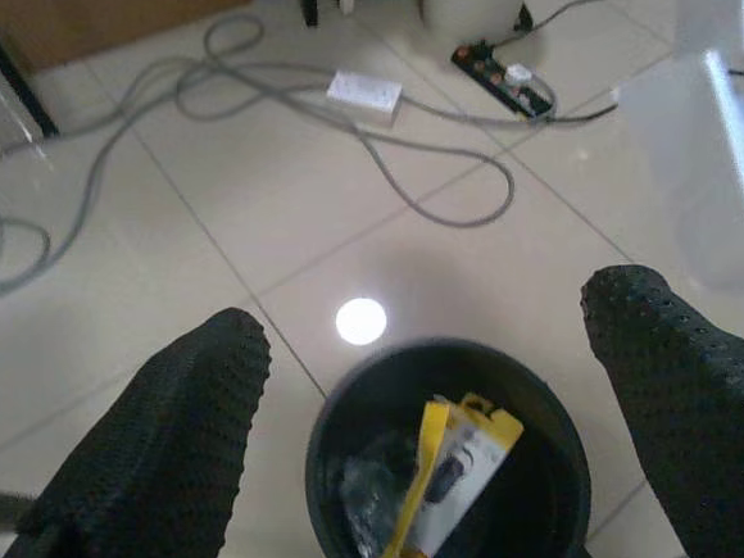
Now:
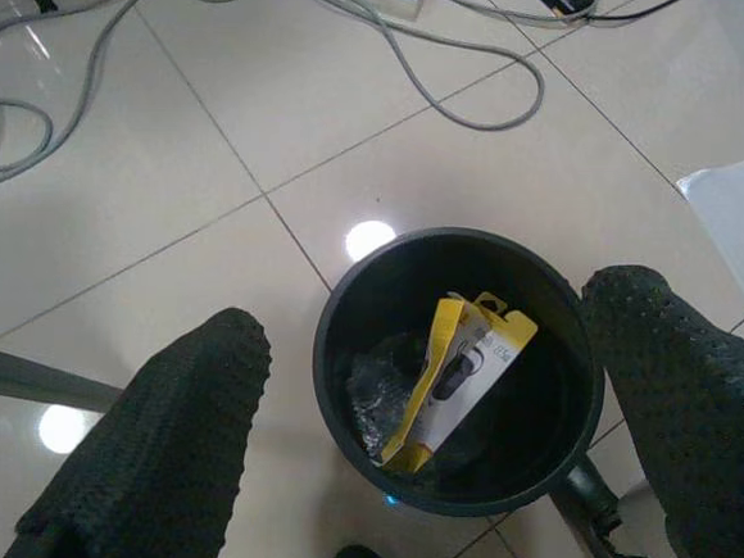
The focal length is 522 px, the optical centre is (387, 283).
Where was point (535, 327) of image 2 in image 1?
[521, 426]
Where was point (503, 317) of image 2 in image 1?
[489, 417]
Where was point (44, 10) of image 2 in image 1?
[46, 135]
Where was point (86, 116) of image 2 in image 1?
[83, 230]
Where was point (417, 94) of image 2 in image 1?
[396, 196]
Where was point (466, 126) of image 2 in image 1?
[443, 224]
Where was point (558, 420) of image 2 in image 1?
[550, 520]
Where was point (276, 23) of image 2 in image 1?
[262, 137]
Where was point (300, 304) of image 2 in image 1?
[292, 406]
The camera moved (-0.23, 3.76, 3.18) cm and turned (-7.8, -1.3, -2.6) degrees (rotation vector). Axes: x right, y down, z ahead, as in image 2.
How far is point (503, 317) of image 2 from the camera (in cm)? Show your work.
Match in image 1: (489, 417)
Lens distortion: small
Corrected for the turn = (489, 417) rotated by (7.8, 1.3, 2.6) degrees = (494, 348)
Shift in y = 348 − 317 = 31 px
Pixels from centre = 348 − 283 = 65 px
Depth = (focal length × move down − pixels from centre × move ahead) / shift = (522 × 3.76 − 65 × 3.18) / 31 = (1962.72 − 206.7) / 31 = 1756.02 / 31 = 56.6 cm
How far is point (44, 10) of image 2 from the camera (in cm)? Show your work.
Match in image 1: (46, 135)
Lens distortion: small
Corrected for the turn = (46, 135) rotated by (7.8, 1.3, 2.6) degrees = (55, 41)
Shift in y = 41 − 10 = 31 px
Pixels from centre = 41 − 283 = -242 px
Depth = (focal length × move down − pixels from centre × move ahead) / shift = (522 × 3.76 − (-242) × 3.18) / 31 = (1962.72 − (-769.56)) / 31 = 2732.28 / 31 = 88.1 cm
